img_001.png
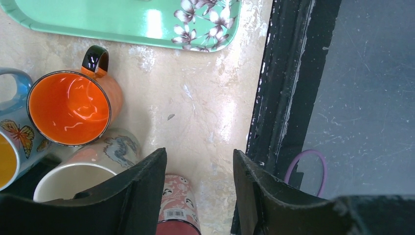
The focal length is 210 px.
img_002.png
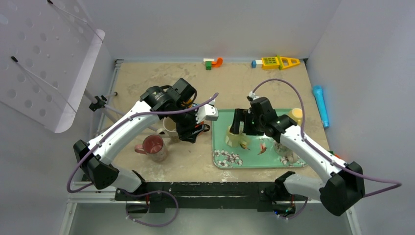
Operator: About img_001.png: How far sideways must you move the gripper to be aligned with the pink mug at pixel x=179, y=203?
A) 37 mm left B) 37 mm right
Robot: A
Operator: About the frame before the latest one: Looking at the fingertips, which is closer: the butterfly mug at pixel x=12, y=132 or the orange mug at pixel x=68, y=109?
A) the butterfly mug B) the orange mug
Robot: A
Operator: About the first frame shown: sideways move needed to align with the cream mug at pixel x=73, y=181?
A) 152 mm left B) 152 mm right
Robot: A
